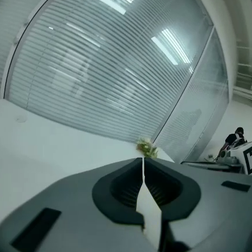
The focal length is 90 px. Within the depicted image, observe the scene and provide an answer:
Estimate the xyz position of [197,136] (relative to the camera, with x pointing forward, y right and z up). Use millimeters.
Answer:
(1153, 1161, -204)

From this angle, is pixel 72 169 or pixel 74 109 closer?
pixel 72 169

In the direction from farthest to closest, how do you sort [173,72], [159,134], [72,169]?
[159,134] > [173,72] > [72,169]

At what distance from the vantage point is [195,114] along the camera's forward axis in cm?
84.9

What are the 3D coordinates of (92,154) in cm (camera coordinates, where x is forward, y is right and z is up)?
(39.1, -15.0, -12.8)

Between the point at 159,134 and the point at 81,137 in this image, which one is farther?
the point at 159,134

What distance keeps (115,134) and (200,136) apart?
1.52 metres

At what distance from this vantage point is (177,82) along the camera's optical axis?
0.56 metres

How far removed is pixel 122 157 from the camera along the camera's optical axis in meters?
0.47

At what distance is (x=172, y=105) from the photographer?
2.162 ft

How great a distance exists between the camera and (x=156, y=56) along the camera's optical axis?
421mm

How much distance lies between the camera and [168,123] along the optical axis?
0.73m

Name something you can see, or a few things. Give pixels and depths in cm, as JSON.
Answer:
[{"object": "blinds", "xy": [73, 85], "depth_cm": 38.5}]

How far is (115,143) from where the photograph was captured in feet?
1.84

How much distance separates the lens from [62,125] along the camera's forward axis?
43.9cm

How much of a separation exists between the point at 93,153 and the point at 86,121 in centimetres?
19.6

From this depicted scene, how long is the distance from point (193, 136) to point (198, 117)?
1.073 feet

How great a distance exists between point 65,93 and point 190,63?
0.92m
